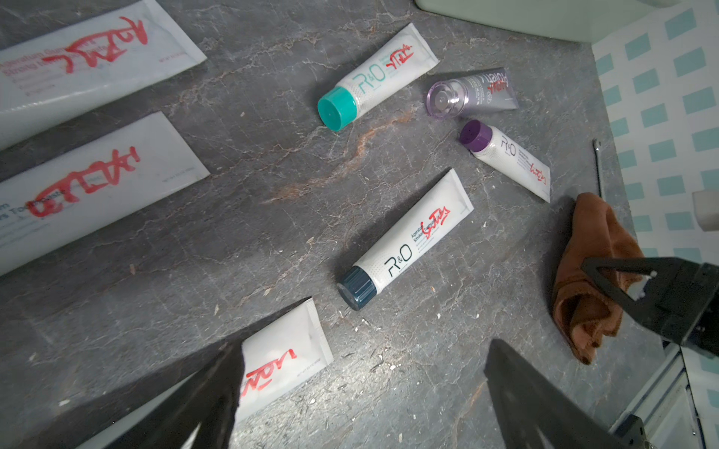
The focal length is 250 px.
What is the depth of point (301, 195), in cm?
20.4
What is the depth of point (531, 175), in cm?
30.8
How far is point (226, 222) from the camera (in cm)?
18.0
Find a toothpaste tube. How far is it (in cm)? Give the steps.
Location: (404, 241)
Edge pixels: (391, 227), (420, 256)
Apparent span = sqrt((420 - 391)**2 + (256 - 227)**2) = 41 px
Real span ~ 3.4 cm
Distance from the camera = focal length * real span / apparent span = 250 * 3.4 / 41 = 20.7 cm
